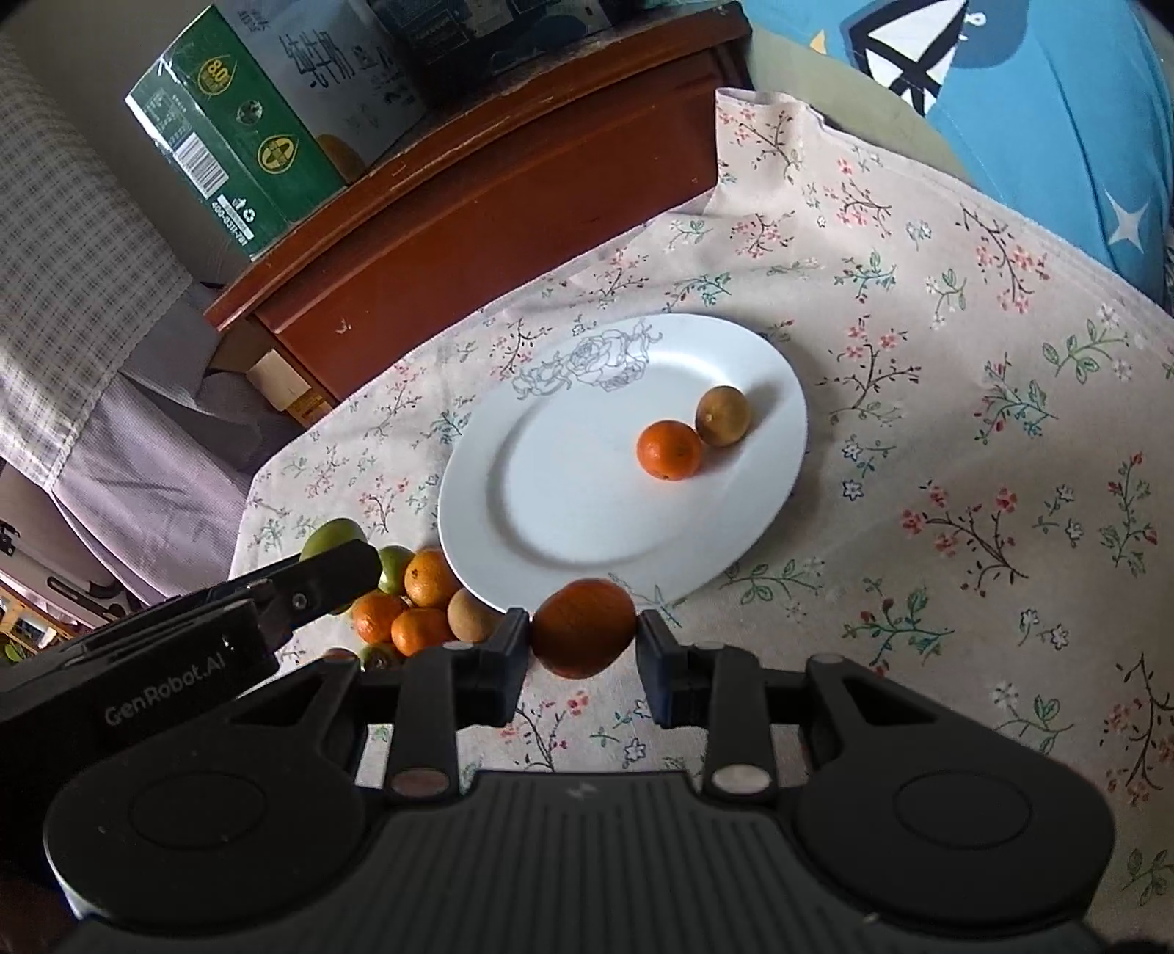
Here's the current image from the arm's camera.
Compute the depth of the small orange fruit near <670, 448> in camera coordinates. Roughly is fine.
25cm from the camera.
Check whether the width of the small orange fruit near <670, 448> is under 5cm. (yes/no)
yes
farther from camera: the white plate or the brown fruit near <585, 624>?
The white plate, it's more distant.
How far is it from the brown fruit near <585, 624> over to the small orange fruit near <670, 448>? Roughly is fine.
I get 13cm.
